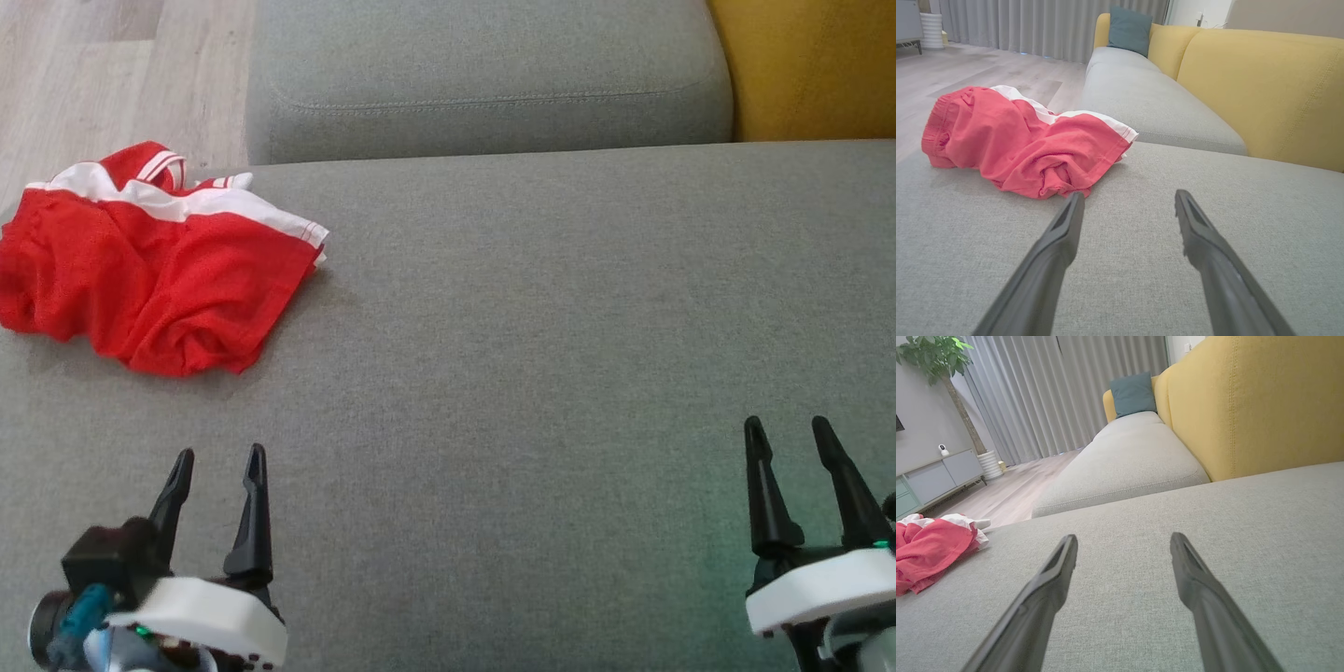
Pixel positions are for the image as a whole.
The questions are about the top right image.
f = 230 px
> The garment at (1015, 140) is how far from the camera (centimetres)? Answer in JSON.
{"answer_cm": 29.5}
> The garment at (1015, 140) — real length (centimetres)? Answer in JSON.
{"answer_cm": 23.1}
